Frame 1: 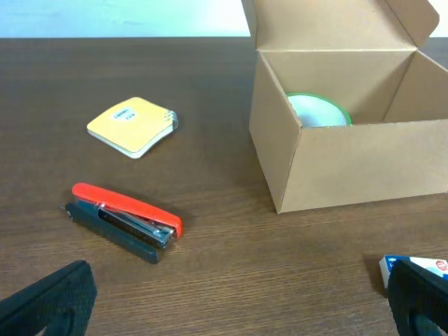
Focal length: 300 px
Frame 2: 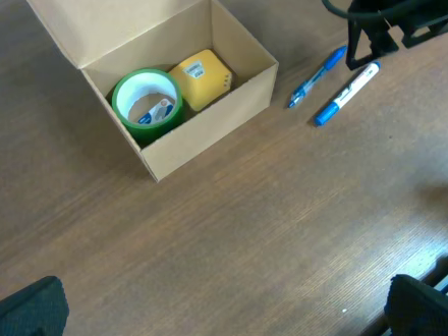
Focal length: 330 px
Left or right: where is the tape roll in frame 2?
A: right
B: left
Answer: B
